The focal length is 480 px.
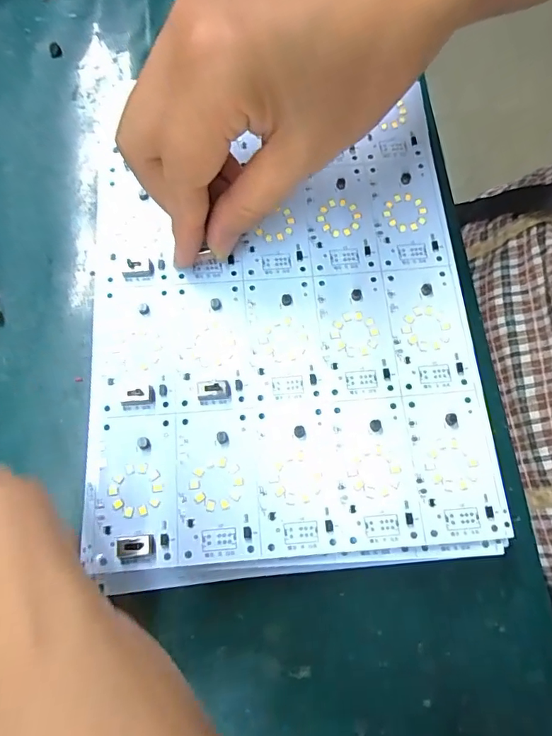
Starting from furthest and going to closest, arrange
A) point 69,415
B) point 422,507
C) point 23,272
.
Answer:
point 23,272 → point 69,415 → point 422,507

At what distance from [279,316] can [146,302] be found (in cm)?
6.0

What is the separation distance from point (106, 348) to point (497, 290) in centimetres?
20.5

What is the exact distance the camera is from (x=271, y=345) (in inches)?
8.44

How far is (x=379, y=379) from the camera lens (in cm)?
21.0

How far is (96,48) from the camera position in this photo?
29.0cm

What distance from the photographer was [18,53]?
11.32 inches

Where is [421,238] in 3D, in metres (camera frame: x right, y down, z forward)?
(0.069, -0.061, 0.229)

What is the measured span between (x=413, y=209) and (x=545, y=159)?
1.49 metres

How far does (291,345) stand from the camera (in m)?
0.21

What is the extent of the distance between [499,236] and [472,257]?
0.062ft

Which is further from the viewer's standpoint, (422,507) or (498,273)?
(498,273)

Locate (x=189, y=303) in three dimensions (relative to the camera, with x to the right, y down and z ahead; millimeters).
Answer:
(-39, -29, 219)

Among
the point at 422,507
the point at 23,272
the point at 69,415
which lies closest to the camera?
the point at 422,507

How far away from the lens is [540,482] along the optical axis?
0.23 meters

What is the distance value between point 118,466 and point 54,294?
0.336 feet

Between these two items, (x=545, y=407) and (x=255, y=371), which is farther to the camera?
(x=545, y=407)

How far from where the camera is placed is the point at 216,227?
0.20 metres

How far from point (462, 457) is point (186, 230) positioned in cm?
14.7

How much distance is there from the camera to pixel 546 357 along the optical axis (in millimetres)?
238

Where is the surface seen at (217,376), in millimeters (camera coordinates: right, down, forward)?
(-25, 4, 209)

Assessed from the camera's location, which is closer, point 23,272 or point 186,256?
point 186,256

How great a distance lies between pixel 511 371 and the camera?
248 mm
